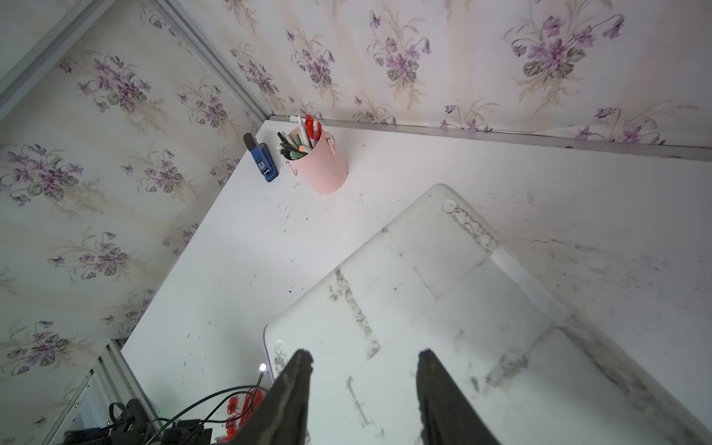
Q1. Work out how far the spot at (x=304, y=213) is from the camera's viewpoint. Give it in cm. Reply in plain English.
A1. Looking through the camera, the spot at (x=304, y=213) is about 56.2 cm away.

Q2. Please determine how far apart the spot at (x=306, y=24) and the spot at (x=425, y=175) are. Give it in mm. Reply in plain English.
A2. The spot at (x=306, y=24) and the spot at (x=425, y=175) sit about 358 mm from each other.

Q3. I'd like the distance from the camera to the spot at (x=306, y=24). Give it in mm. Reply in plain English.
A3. The estimated depth of the spot at (x=306, y=24) from the camera is 483 mm.

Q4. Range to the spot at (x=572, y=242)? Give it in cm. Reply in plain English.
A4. The camera is separated from the spot at (x=572, y=242) by 34.2 cm.

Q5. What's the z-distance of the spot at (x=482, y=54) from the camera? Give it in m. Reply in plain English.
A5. Along the camera's viewing axis, the spot at (x=482, y=54) is 0.384 m out.

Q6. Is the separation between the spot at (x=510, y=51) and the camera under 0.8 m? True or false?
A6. true

